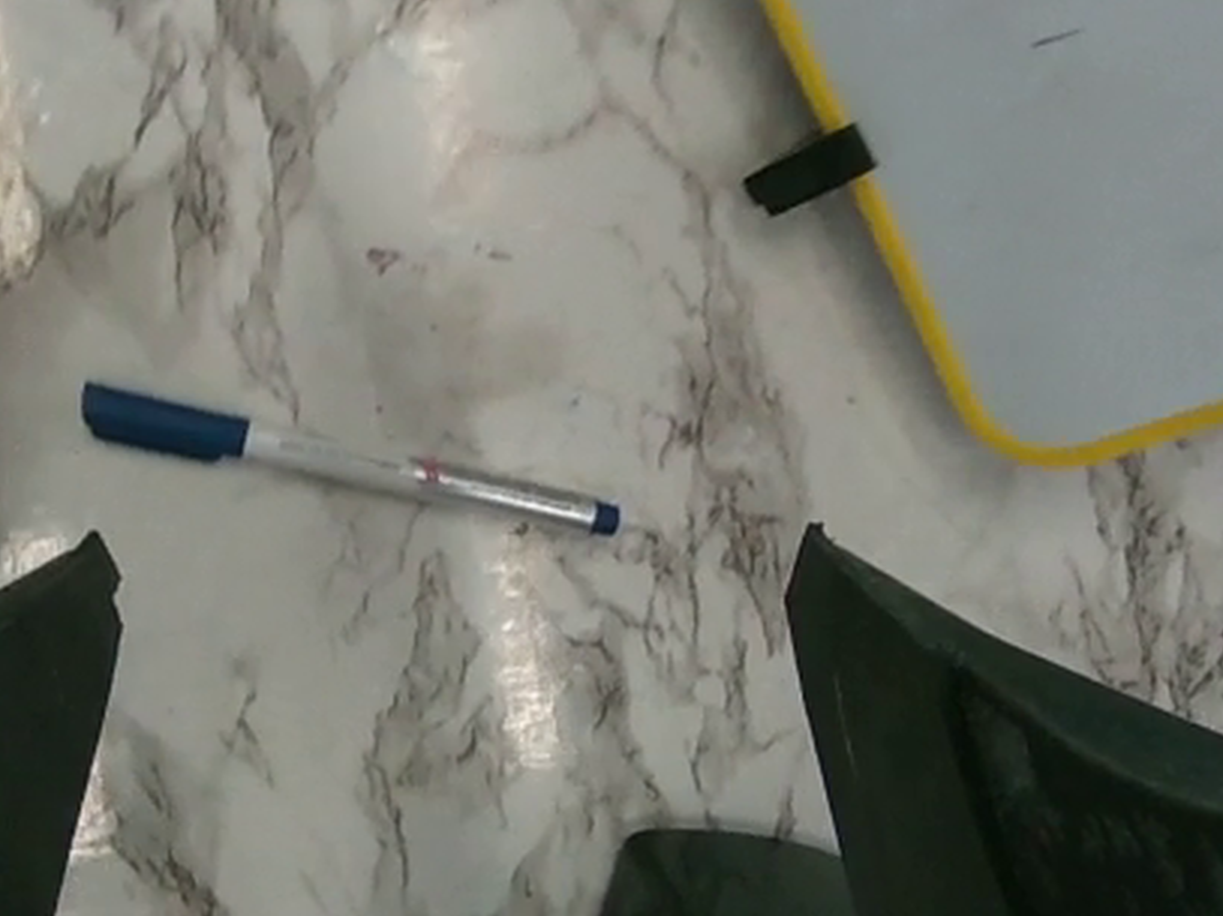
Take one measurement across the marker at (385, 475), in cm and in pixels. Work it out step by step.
True size ≈ 14.2 cm
Endpoints: (82, 408), (618, 528)
Size in pixels = √((618 - 82)² + (528 - 408)²) = 549 px
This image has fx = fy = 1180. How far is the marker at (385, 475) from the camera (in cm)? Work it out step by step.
Depth = focal length · true size / size in pixels = 1180 · 14.2 / 549 = 30.5 cm
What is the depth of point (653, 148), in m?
0.326
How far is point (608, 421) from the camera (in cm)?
32.5
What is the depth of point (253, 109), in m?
0.310
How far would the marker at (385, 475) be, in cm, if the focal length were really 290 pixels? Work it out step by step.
Depth = focal length · true size / size in pixels = 290 · 14.2 / 549 = 7.5 cm
